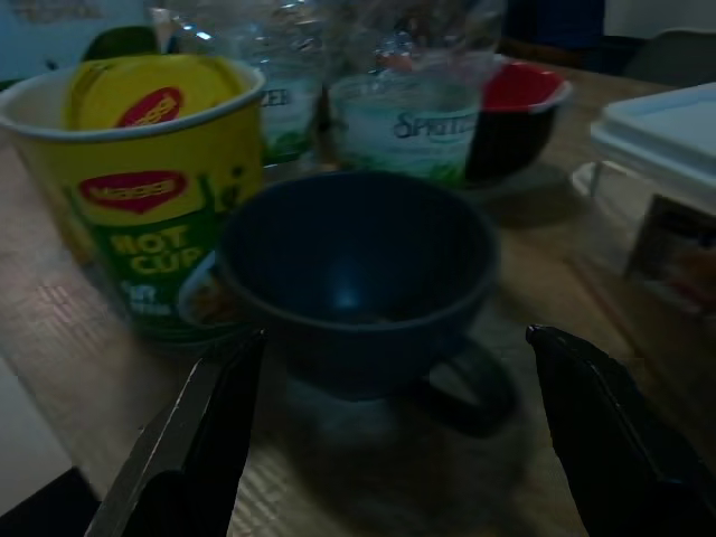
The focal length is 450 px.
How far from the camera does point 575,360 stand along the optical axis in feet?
0.282

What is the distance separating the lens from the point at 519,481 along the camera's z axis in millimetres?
164

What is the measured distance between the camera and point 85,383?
19.6 cm

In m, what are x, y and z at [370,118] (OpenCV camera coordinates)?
(0.006, -0.067, 0.211)

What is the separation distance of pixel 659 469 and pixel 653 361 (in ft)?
0.579

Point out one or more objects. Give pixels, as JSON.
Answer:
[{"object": "red bowl", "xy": [527, 94]}]

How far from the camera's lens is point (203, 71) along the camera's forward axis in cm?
20.5

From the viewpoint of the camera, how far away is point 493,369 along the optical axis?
0.203m

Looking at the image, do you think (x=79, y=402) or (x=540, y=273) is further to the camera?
(x=540, y=273)

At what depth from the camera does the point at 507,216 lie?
31.6 centimetres

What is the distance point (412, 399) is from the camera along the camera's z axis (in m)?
0.190

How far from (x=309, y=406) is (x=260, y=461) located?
2.9cm

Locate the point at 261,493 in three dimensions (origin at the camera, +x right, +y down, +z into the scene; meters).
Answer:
(-0.034, 0.082, 0.158)

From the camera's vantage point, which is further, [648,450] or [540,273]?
[540,273]

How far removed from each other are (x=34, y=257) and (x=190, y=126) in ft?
0.618

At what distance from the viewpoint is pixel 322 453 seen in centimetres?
17.0

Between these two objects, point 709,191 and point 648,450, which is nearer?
point 648,450

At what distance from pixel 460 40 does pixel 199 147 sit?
12.0 cm
